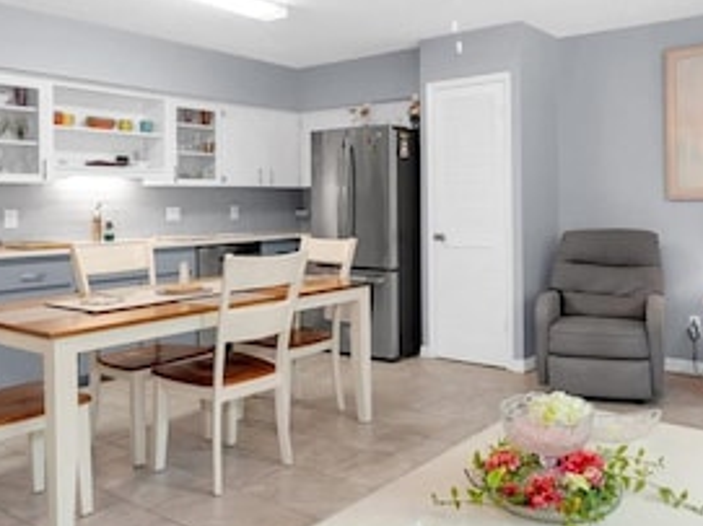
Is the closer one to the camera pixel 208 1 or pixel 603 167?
pixel 208 1

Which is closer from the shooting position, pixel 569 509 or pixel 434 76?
pixel 569 509

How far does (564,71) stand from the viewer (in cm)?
490

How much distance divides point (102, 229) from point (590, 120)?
11.9ft

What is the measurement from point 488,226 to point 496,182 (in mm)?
318

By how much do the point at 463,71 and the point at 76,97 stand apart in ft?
9.09

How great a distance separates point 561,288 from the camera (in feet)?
14.7

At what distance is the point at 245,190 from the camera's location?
6.31m

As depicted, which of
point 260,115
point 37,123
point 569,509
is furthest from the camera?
point 260,115

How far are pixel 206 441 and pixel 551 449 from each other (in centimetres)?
236

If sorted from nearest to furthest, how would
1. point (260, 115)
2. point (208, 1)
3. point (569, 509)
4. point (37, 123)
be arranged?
point (569, 509)
point (208, 1)
point (37, 123)
point (260, 115)

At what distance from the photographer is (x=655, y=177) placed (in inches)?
176

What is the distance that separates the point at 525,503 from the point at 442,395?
2693mm

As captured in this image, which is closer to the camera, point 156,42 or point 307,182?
point 156,42

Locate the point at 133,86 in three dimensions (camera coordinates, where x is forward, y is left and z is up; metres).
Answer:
(5.12, 1.53, 1.30)

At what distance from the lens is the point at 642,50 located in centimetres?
447

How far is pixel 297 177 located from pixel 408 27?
208 centimetres

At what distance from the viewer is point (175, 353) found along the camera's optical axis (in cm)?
340

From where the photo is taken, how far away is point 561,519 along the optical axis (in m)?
1.52

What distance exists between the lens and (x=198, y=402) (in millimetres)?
4308

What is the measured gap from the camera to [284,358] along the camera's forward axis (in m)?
3.17

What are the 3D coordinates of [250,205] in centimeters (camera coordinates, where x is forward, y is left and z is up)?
(637, 87, 54)

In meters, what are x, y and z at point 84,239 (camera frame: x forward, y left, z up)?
(5.28, 1.88, 0.20)
